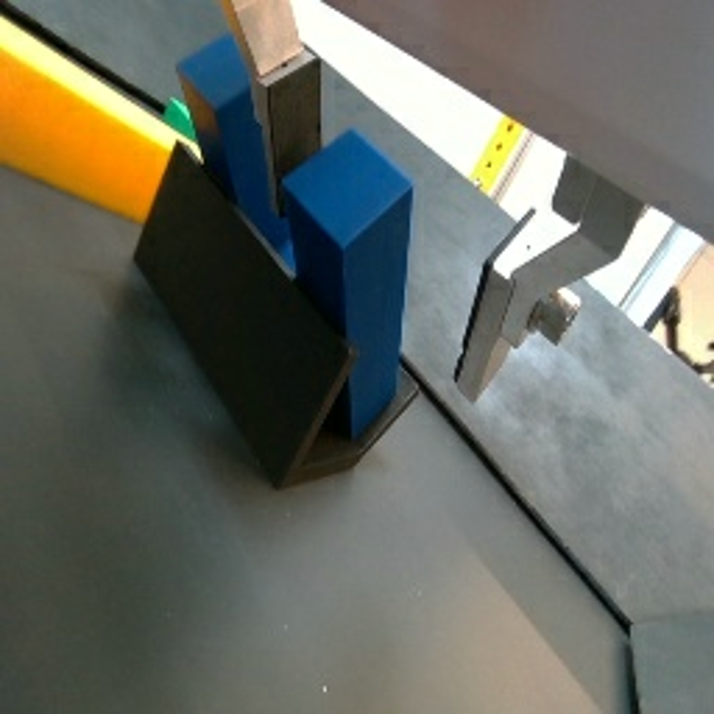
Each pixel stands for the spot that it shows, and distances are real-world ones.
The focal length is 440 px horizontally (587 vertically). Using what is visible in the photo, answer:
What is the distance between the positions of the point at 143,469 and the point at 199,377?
5.4cm

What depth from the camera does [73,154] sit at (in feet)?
0.676

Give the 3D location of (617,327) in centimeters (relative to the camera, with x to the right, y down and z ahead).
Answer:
(25.4, -2.3, 40.9)

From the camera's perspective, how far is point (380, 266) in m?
0.147

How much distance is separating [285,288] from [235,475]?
54 millimetres

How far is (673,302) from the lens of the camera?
0.634m

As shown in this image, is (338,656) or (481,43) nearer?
(481,43)

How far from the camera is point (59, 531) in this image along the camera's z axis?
0.100 meters

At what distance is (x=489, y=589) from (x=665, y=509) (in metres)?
0.210

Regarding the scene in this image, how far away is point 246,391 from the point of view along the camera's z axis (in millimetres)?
170

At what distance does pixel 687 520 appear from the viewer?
32.7 centimetres

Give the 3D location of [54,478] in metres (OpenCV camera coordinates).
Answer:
(-0.073, 0.022, 0.108)

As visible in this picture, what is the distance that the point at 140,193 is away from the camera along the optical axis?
0.770ft

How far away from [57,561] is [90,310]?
0.088 meters

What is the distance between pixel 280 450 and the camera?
0.161 m

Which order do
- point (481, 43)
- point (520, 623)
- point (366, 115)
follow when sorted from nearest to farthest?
point (481, 43) → point (520, 623) → point (366, 115)

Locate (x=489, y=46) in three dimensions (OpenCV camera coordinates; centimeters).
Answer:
(2.2, -3.6, 6.7)

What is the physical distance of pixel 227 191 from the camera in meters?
0.184

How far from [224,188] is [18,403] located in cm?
10.0

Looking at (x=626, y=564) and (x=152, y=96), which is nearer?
(x=626, y=564)

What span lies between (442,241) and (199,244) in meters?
0.318

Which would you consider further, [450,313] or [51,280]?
[450,313]

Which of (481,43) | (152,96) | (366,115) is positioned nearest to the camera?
(481,43)
